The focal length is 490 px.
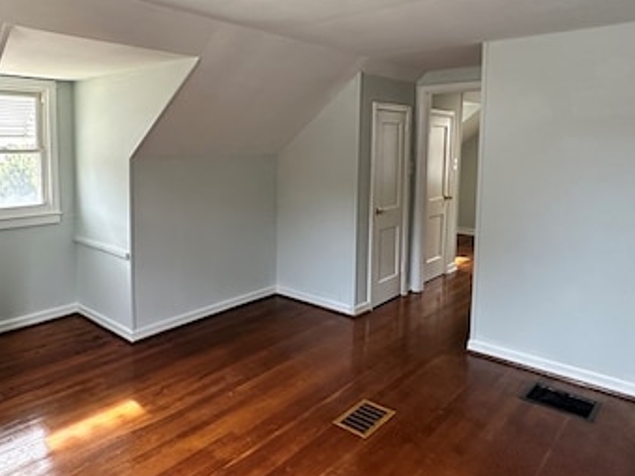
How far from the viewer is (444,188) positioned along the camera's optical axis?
19.6 feet

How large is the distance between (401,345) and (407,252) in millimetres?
1489

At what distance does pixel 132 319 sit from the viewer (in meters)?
3.71

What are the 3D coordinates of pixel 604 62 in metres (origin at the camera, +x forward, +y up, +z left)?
(3.44, 1.12, -1.71)

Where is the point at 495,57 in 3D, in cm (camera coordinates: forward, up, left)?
(371, 130, -120)

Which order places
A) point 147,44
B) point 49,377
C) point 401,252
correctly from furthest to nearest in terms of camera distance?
point 401,252 > point 49,377 > point 147,44

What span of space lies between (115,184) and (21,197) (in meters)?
0.91

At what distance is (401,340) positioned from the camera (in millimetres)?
4276

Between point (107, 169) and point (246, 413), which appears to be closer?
point (246, 413)

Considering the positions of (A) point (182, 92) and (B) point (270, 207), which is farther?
(B) point (270, 207)

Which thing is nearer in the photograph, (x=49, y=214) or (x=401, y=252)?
(x=49, y=214)

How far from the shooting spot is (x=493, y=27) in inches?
127

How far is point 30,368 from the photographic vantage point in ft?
10.4

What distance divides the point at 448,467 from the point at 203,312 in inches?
92.3

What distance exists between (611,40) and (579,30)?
179 millimetres

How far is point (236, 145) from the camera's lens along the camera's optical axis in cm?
425

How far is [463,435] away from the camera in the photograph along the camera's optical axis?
3.05 m

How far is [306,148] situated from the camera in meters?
4.71

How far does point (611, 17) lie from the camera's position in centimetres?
315

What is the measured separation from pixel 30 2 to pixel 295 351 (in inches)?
117

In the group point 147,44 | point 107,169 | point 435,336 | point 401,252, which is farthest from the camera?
point 401,252

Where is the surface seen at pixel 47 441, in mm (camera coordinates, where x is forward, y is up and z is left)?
(2492, -1091, 1454)

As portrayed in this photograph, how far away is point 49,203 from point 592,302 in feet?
13.5
